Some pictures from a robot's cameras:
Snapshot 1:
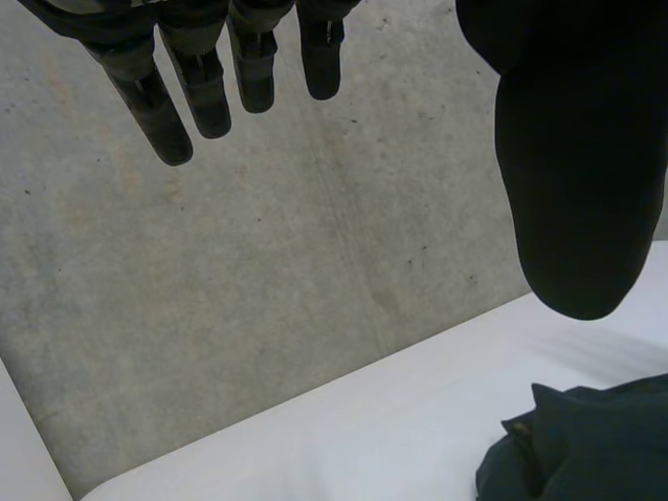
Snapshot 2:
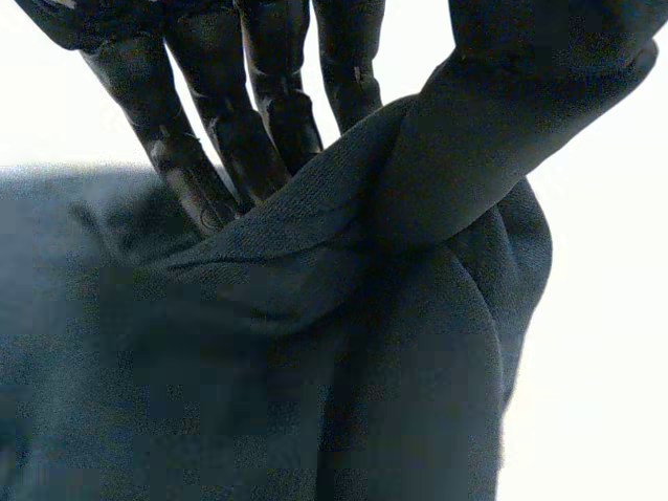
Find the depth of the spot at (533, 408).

The spot at (533, 408) lies at roughly 60.0 centimeters from the camera.

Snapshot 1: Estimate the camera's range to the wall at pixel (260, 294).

Measured from the camera, the wall at pixel (260, 294) is 70.2 centimeters away.

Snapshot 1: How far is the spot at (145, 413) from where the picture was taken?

The depth at the spot at (145, 413) is 67.3 centimeters.

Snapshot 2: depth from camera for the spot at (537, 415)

The range from the camera to the spot at (537, 415) is 59.7 centimeters.

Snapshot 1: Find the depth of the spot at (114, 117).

By my estimate, the spot at (114, 117) is 62.4 centimeters from the camera.

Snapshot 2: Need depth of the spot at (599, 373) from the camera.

In camera coordinates, the spot at (599, 373) has a depth of 61.2 centimeters.

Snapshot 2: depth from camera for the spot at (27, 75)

Seen from the camera, the spot at (27, 75) lies at a depth of 57.3 centimeters.

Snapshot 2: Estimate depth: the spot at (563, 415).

By my estimate, the spot at (563, 415) is 59.8 centimeters from the camera.

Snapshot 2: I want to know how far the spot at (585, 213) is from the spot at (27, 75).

In the real scene, the spot at (585, 213) and the spot at (27, 75) are separated by 82.4 centimeters, point to point.

